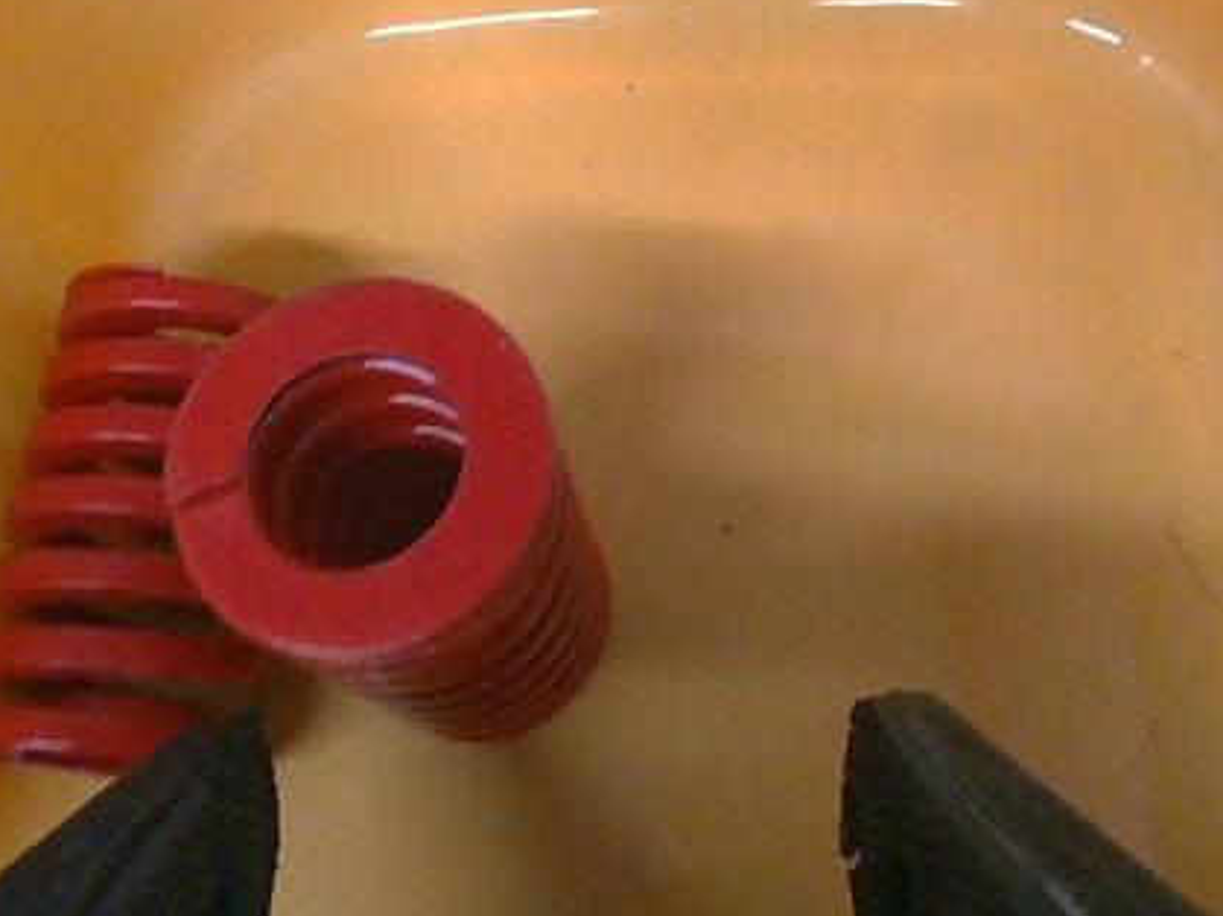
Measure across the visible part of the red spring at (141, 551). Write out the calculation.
Physical size ≈ 4.7 cm
Edge pixels: (82, 764), (217, 284)
Size in pixels = √((217 − 82)² + (764 − 284)²) = 499 px
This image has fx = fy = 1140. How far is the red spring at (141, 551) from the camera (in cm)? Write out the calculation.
Distance from the camera = focal length × physical size ÷ size in pixels = 1140 × 4.7 ÷ 499 = 10.7 cm
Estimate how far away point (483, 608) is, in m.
0.08
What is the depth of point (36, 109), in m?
0.12
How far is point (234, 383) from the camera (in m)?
0.09
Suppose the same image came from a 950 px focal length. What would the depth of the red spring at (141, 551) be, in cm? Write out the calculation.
Distance from the camera = focal length × physical size ÷ size in pixels = 950 × 4.7 ÷ 499 = 8.9 cm
